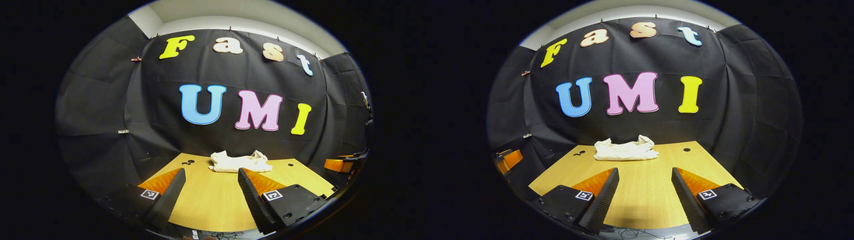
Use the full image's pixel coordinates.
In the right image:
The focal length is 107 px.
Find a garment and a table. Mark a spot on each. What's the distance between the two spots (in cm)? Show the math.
Garment: at (625, 149), depth ≈ 79.7 cm
Table: at (644, 203), depth ≈ 31.8 cm
Difference across the image ≈ 19.1 cm
Depth difference = 79.7 - 31.8 = 47.9 cm
Straight-line distance = √(difference across the image² + depth difference²) = √(19.1² + 47.9²) = 51.6 cm
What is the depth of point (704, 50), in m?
0.596
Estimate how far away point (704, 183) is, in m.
0.087
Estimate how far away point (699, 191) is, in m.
0.075
